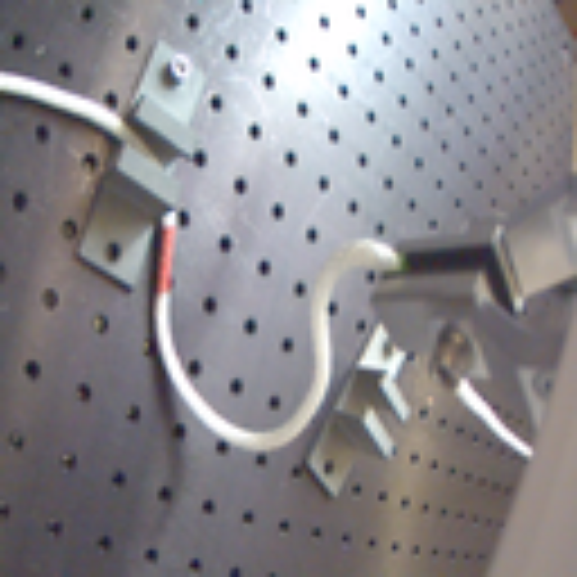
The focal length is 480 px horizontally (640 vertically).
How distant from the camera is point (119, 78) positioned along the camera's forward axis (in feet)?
0.672

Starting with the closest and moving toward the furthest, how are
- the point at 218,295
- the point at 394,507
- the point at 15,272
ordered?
the point at 15,272 → the point at 218,295 → the point at 394,507

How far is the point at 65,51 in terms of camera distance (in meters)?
0.189

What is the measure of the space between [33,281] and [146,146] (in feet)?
0.223

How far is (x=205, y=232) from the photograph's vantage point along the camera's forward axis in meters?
0.232

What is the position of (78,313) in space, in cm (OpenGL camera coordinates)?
(-9.5, -0.7, -19.6)

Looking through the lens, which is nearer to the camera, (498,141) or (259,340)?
(259,340)

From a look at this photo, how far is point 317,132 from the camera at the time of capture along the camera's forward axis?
27.1cm

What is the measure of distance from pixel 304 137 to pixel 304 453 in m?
0.136

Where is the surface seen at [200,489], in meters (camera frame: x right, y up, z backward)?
(-0.047, -0.075, -0.230)

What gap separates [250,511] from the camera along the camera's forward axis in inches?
10.16

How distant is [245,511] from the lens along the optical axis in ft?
0.805

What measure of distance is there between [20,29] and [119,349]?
0.120 meters

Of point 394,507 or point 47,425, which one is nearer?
point 47,425

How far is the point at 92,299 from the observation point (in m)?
0.200

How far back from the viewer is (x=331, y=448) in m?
0.273

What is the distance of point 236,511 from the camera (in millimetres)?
242

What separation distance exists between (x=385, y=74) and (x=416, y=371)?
15.5 cm

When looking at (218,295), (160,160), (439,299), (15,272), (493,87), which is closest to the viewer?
(439,299)

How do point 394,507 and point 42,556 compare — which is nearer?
point 42,556

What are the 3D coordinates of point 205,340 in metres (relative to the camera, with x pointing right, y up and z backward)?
(-0.043, -0.018, -0.232)

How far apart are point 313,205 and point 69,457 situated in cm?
16.6

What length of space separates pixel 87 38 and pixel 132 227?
72 millimetres
